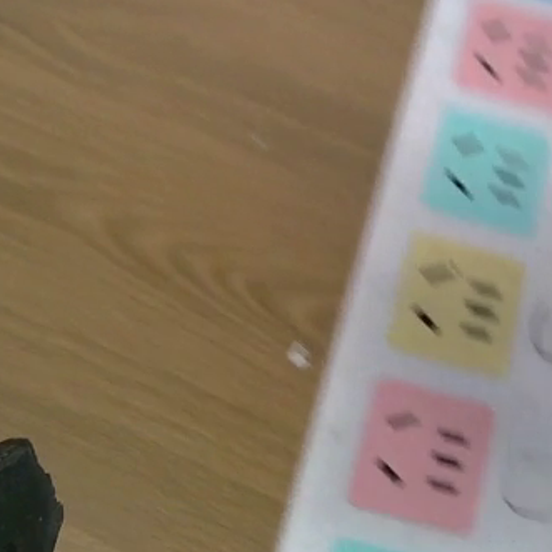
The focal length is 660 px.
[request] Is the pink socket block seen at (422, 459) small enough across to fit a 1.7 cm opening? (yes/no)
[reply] No.
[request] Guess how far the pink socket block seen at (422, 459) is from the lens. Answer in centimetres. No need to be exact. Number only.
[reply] 17
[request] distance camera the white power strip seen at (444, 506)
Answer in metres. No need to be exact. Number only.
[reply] 0.17
